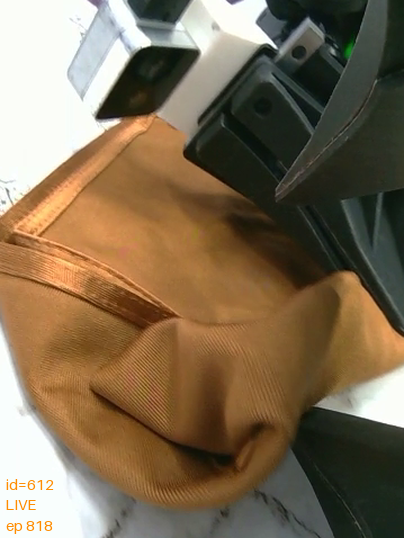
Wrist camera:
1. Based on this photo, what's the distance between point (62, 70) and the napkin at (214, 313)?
8.3 inches.
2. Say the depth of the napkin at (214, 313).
6.5 inches.
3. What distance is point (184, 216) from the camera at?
8.1 inches.
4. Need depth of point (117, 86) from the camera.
6.8 inches.
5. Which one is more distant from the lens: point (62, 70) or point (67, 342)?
Point (62, 70).
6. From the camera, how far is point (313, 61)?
7.1 inches.
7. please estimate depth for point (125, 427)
4.5 inches.
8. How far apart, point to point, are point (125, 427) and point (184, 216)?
4.4 inches.
